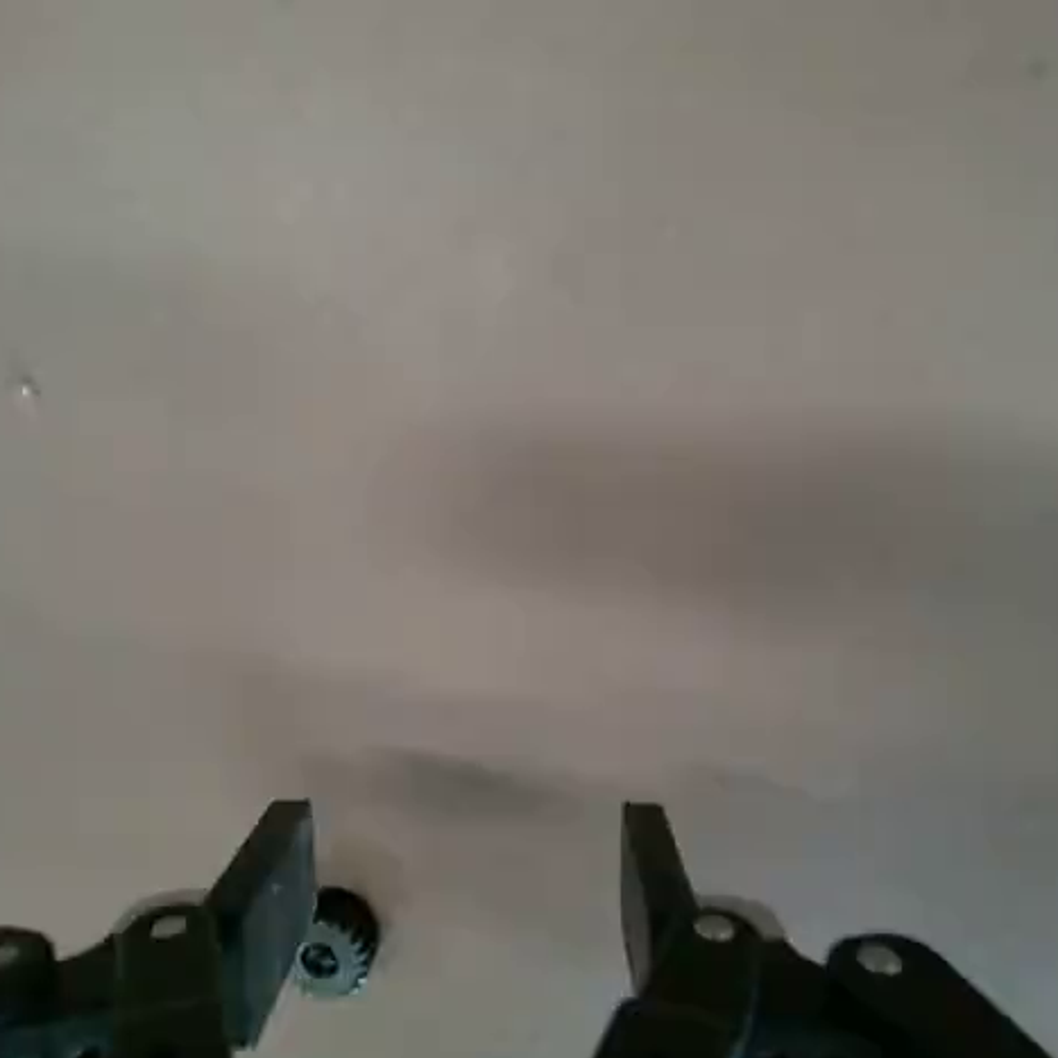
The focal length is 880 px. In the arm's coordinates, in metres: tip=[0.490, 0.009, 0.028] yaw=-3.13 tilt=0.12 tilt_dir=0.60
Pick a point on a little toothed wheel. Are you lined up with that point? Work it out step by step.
Little toothed wheel: at (334, 948)
Where the gripper would land: (496, 759)
Error right in the picture ~ -0.035 m
Error up in the picture ~ -0.042 m
Picture right, in the arm's axes = (cos(yaw), sin(yaw)) = (cos(-3.13), sin(-3.13)) = (-1.000, -0.012)
Picture up, in the arm's axes = (-sin(yaw), cos(yaw)) = (0.012, -1.000)
Move = error right * picture right + error up * picture up = -0.035 * (-1.000, -0.012) + (-0.042) * (0.012, -1.000) = (0.034, 0.042) m
Goal = tip + move = (0.490, 0.009) + (0.034, 0.042) = (0.524, 0.051) m
Distance to move = sqrt(0.034**2 + 0.042**2) = 0.054 m
Lined up (within 0.02 m)? 0.054 >= 0.02, so no
